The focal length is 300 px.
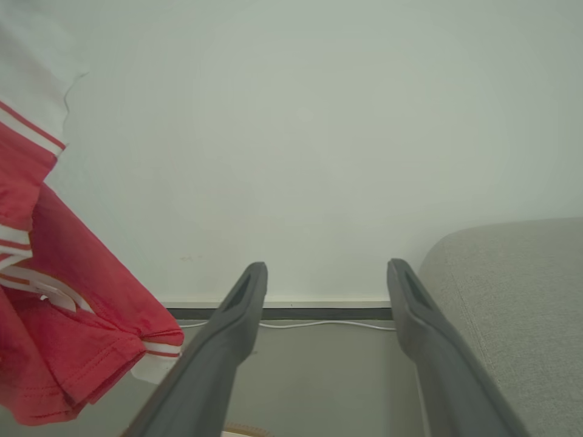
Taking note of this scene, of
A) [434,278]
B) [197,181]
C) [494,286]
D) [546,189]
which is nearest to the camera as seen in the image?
[494,286]

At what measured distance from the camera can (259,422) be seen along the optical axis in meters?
0.582

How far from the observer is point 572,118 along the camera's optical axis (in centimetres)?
47.5

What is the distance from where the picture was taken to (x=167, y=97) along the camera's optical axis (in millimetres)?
641

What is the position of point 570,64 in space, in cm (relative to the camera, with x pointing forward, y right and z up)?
(44.4, 45.1, 25.4)

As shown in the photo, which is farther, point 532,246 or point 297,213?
point 297,213

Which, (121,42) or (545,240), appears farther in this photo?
(121,42)

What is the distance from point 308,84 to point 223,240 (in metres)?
0.422

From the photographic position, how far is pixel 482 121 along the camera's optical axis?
0.517 meters

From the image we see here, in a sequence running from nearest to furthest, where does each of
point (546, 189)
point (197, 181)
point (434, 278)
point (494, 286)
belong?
point (494, 286)
point (434, 278)
point (546, 189)
point (197, 181)

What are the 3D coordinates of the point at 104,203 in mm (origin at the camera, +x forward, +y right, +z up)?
(805, -469, 38)

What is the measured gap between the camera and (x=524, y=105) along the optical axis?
0.488 metres

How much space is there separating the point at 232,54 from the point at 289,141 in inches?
7.07

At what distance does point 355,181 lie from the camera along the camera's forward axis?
628 mm

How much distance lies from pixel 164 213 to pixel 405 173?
1.905 ft

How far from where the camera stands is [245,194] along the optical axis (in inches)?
27.67

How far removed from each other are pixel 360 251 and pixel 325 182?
0.190 metres

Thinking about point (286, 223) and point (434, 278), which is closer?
point (434, 278)

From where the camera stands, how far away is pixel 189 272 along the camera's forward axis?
0.857 meters

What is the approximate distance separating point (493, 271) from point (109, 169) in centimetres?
81.2

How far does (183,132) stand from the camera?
0.669m

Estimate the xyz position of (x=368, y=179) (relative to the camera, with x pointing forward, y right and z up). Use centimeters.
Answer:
(61.9, 16.0, 8.2)

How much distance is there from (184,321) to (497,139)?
2.880 feet
